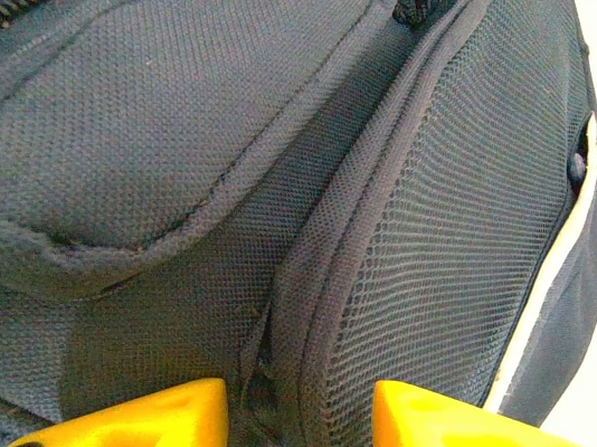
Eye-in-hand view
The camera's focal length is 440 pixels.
| alignment offset from the tool axis to the bag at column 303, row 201 (cm; count right and up as positive) | 0.0, 3.9 |
